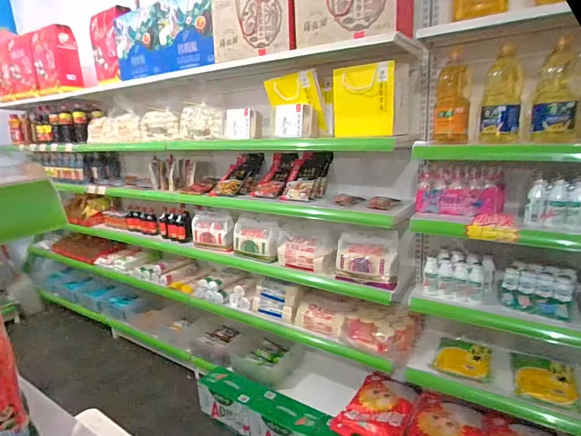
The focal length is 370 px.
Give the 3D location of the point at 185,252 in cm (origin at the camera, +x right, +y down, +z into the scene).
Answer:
(-64.9, 21.2, 228.6)

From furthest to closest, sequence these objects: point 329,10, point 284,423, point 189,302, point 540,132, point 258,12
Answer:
point 189,302 > point 284,423 > point 258,12 > point 329,10 > point 540,132

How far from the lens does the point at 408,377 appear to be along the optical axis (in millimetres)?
1697

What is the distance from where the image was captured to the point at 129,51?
85.17 inches

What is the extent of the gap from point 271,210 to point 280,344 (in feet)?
2.839

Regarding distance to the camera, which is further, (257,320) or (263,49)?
(257,320)

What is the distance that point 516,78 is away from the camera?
3.725 feet

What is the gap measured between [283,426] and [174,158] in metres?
1.568

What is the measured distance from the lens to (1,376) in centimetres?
34.8

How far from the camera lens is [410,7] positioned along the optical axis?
126.5 centimetres

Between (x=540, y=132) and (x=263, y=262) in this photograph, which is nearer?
(x=540, y=132)

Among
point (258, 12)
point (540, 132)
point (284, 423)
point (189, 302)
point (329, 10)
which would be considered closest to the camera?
point (540, 132)

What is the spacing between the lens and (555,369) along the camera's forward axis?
124.3cm

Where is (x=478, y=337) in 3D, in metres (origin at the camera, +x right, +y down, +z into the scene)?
(0.782, 0.500, 1.545)

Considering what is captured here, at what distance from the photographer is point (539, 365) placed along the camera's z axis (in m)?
1.299

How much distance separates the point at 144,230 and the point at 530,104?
2267 mm

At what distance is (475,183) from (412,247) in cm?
50.1

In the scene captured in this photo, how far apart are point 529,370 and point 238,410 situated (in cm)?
135.4

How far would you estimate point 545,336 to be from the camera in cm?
123.7

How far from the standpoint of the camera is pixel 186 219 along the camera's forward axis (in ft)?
7.814

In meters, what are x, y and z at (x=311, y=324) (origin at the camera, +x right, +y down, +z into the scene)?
(0.101, 0.510, 1.771)

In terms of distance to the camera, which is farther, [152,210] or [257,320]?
[152,210]

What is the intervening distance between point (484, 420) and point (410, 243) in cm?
78.0
